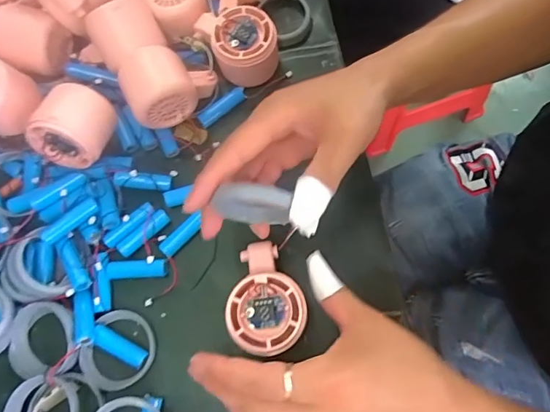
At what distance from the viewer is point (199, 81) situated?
0.410 meters

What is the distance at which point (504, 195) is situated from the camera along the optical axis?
47.3 centimetres

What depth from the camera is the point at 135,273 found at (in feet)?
1.255

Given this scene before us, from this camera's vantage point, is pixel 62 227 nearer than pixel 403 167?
Yes

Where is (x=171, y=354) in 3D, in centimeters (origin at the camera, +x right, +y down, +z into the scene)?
(-8.6, 12.4, 37.3)

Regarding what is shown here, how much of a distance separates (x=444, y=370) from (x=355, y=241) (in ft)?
0.466

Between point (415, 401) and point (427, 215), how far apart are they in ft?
0.867

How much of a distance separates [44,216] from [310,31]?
1.001ft

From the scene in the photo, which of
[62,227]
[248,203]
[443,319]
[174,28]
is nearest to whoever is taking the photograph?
[248,203]

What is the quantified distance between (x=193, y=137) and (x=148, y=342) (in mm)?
185

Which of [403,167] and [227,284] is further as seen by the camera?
[403,167]

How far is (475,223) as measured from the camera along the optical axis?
19.19 inches

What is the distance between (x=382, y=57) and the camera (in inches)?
12.93

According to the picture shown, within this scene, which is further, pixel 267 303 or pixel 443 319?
pixel 443 319

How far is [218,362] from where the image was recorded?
284 mm

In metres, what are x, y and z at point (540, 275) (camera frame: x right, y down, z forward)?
(0.242, 0.063, 0.395)

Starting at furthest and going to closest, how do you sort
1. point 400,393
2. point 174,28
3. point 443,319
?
point 443,319 > point 174,28 > point 400,393

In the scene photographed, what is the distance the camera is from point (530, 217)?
42.6 centimetres

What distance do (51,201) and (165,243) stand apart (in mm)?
103

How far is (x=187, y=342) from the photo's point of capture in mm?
379

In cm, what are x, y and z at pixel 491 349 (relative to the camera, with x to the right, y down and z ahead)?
(22.3, 14.8, 45.2)

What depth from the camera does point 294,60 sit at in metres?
0.435

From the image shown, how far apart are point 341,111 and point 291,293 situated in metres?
0.135
